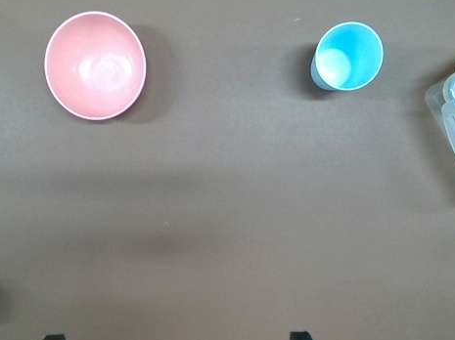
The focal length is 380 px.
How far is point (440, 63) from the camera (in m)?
0.499
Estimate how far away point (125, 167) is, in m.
0.555
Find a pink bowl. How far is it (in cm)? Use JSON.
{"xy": [95, 63], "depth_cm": 51.9}
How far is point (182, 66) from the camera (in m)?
0.525
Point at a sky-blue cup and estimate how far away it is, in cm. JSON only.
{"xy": [346, 62], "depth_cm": 50.2}
